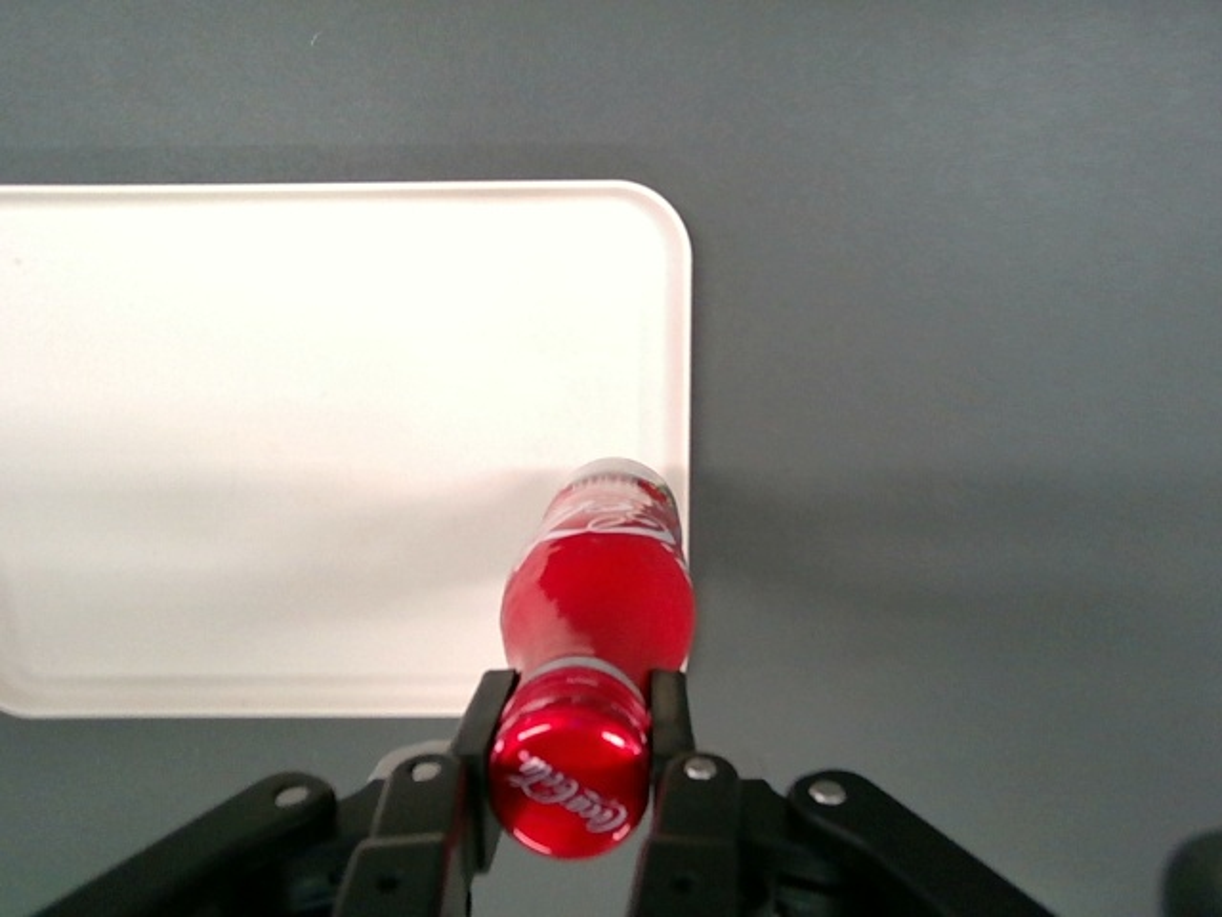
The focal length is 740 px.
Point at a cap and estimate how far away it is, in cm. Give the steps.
Location: (569, 753)
Endpoints: (568, 667), (568, 856)
Size in the image = 856 - 667 = 189 px
Real size ~ 3.2 cm
Distance = focal length * real size / size in the image = 740 * 3.2 / 189 = 12.5 cm
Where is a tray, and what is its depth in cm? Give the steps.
Location: (298, 409)
Endpoints: (345, 186), (345, 715)
Size in the image = 715 - 186 = 529 px
Real size ~ 27.0 cm
Distance = focal length * real size / size in the image = 740 * 27.0 / 529 = 37.8 cm
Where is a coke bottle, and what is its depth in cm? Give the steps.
Location: (596, 610)
Endpoints: (506, 651), (681, 665)
Size in the image = sqrt((681 - 506)**2 + (665 - 651)**2) = 176 px
Real size ~ 4.1 cm
Distance = focal length * real size / size in the image = 740 * 4.1 / 176 = 17.2 cm
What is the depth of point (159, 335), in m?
0.35
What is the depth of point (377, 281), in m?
0.35
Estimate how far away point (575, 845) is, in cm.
12.7
